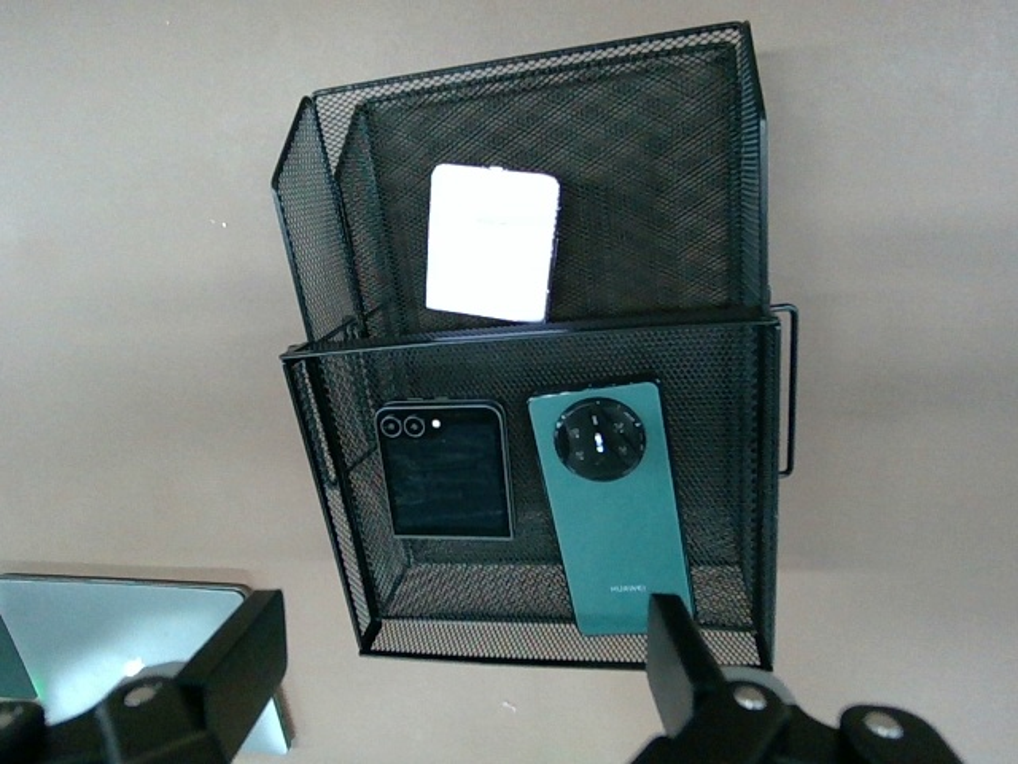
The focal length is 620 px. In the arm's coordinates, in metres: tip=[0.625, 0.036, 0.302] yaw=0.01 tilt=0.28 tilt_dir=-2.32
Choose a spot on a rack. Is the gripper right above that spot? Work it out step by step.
Rack: pixel (759, 478)
Where the gripper would land: (553, 395)
Error right in the picture ≈ 0.111 m
Error up in the picture ≈ -0.044 m
Picture right, in the arm's axes = (cos(yaw), sin(yaw)) = (cos(0.01), sin(0.01)) = (1.000, 0.010)
Picture up, in the arm's axes = (-sin(yaw), cos(yaw)) = (-0.010, 1.000)
Move = error right * picture right + error up * picture up = 0.111 * (1.000, 0.010) + (-0.044) * (-0.010, 1.000) = (0.111, -0.043) m
New position = tip + move = (0.625, 0.036) + (0.111, -0.043) = (0.736, -0.007) m
Distance to move = sqrt(0.111^2 + (-0.043)^2) = 0.119 m
Lined up (within 0.02 m)? 0.119 >= 0.02, so no
